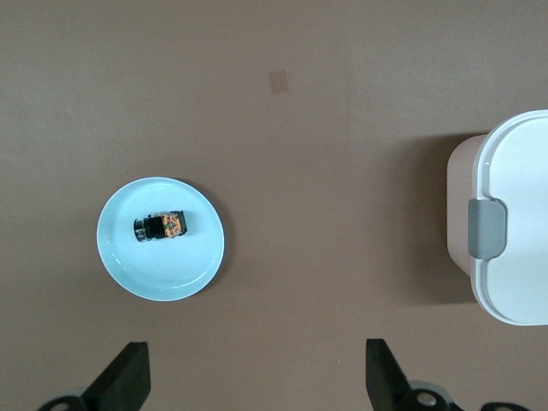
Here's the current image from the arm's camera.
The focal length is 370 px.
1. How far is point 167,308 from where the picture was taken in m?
0.573m
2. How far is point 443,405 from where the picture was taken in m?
0.099m
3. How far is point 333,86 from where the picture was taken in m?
0.511m
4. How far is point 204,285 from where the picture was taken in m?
0.540m
